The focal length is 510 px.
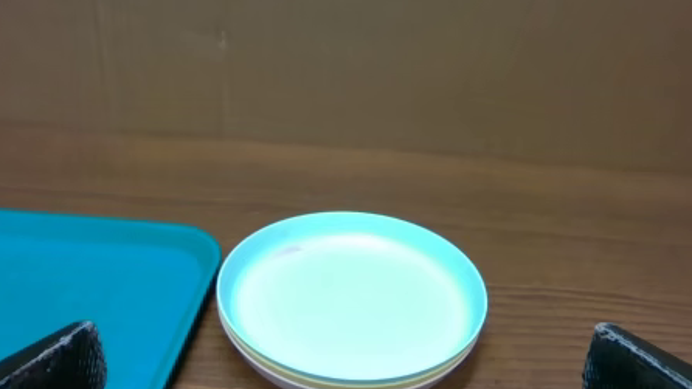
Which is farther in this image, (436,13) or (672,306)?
(436,13)

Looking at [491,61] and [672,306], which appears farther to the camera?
[491,61]

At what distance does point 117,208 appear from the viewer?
47.6 cm

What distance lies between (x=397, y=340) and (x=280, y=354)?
7.9cm

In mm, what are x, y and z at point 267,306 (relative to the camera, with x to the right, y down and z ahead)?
(-55, 79, 361)

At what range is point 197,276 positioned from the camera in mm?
395

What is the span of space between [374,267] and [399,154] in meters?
0.247

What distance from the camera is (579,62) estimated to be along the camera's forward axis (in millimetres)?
576

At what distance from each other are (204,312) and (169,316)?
0.023m

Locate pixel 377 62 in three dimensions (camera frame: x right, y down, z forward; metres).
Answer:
(0.038, -0.156, 0.590)

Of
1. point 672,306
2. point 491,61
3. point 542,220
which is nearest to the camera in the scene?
point 672,306

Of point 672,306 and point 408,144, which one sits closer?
point 672,306

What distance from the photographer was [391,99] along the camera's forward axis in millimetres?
609

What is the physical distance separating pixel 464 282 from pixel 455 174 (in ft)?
0.766

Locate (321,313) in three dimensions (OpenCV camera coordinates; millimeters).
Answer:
(-17, 84, 360)

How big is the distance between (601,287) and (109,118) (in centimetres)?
58.7

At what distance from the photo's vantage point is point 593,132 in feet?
2.011

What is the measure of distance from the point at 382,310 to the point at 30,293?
25.6cm

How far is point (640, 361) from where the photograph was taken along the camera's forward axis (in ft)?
0.261

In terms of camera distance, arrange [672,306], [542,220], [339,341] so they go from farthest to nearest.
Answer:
[542,220] > [672,306] > [339,341]

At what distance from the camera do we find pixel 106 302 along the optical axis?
36.3 cm

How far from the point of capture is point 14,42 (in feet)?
1.978

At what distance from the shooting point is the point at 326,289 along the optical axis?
0.383 metres
